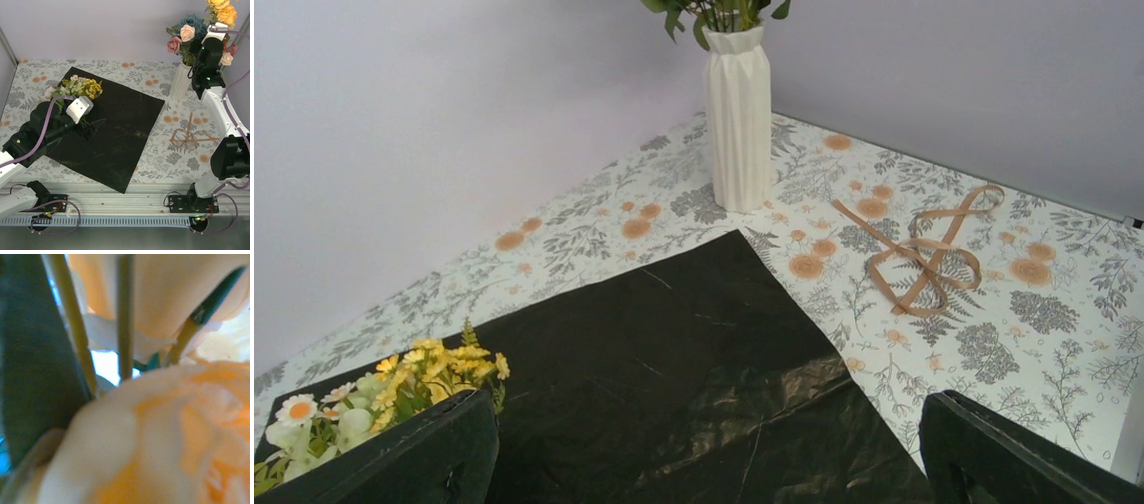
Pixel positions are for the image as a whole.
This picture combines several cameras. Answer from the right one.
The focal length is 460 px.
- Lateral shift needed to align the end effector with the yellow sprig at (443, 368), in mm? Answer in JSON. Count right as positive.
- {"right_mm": -213}
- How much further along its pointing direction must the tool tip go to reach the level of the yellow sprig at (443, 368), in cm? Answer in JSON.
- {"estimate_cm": 21.6}
